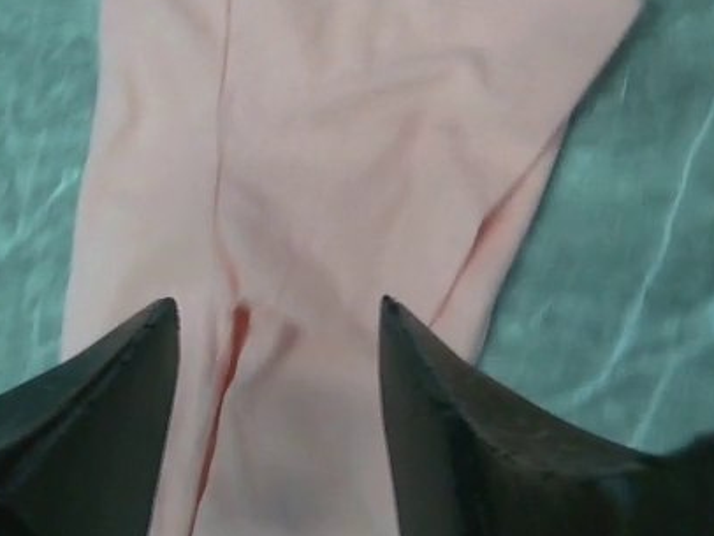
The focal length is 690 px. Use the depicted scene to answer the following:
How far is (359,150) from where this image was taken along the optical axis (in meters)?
0.31

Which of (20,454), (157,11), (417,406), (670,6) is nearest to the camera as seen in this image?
(20,454)

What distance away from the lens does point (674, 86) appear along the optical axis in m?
0.26

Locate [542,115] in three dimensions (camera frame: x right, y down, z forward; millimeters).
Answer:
(74, -61, 279)

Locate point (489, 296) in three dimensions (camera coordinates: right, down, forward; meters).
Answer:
(0.056, 0.012, 0.299)

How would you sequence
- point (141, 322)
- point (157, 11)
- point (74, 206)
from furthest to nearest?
point (74, 206), point (157, 11), point (141, 322)

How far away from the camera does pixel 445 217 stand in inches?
11.79

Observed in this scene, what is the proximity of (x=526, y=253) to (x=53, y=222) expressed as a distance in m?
0.25

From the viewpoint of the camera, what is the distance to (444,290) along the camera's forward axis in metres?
0.30

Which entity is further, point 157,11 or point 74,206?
point 74,206

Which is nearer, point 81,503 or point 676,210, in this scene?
point 81,503

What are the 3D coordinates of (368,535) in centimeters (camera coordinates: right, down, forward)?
(0.5, 12.7, 33.7)

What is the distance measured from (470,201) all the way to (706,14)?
10.9 cm

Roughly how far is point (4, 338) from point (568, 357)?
31.6 cm

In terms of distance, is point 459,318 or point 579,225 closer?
point 579,225

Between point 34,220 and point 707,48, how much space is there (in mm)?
338

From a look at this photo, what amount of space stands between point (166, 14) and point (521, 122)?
179mm

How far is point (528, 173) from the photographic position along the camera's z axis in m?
0.28

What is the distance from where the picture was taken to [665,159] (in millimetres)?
268

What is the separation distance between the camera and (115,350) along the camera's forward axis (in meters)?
0.11

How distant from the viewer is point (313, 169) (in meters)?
0.32

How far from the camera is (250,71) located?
318mm

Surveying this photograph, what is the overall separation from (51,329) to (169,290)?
0.288ft
